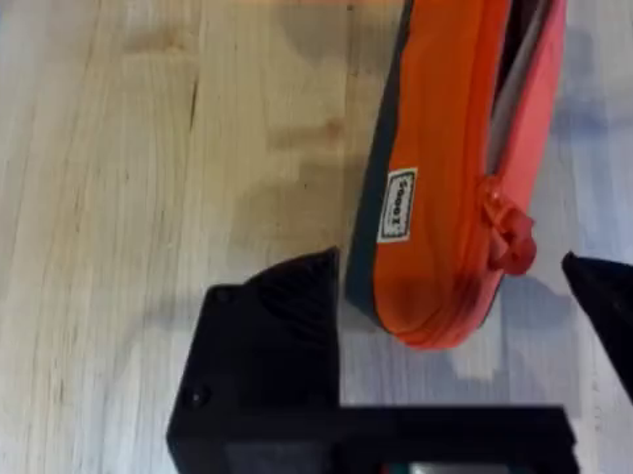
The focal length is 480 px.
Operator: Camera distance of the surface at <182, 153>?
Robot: about 289 mm
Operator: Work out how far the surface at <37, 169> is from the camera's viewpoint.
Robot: about 289 mm
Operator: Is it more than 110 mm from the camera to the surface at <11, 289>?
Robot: yes
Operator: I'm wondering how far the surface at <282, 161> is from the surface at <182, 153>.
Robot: about 59 mm
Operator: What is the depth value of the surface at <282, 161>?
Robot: about 287 mm
